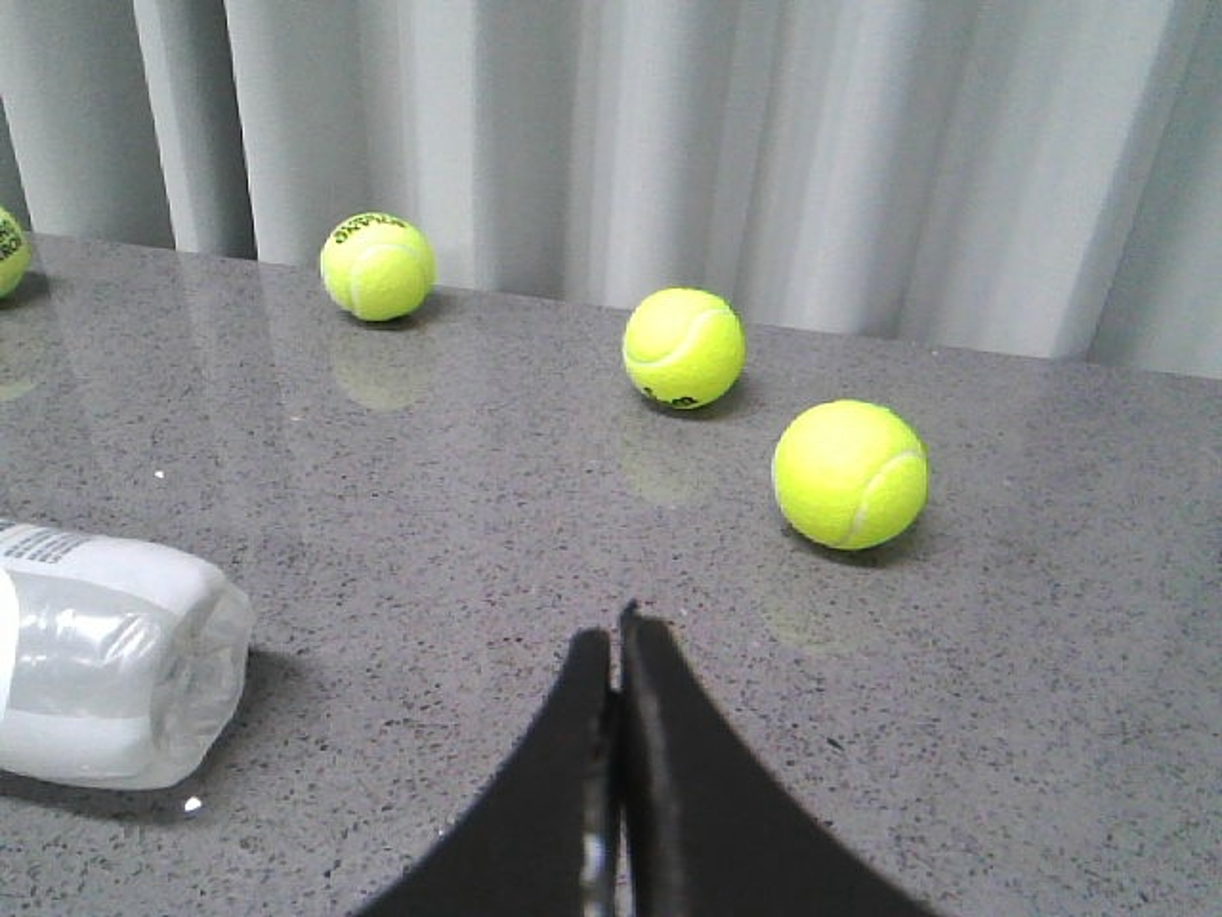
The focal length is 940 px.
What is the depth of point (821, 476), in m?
0.398
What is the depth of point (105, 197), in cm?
69.7
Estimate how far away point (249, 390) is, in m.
0.518
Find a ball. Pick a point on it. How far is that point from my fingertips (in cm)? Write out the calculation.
Where the fingertips would meet: at (629, 694), depth ≈ 11.7 cm
Ball: at (850, 469), depth ≈ 39.5 cm
Ahead = object depth − fingertip depth = 39.5 − 11.7 = 27.8 cm
Right of the fingertips ≈ 10.0 cm
Down from the fingertips ≈ -1.8 cm
Distance = √(ahead² + right² + down²) = √(27.8² + 10.0² + (-1.8)²) = 29.6 cm
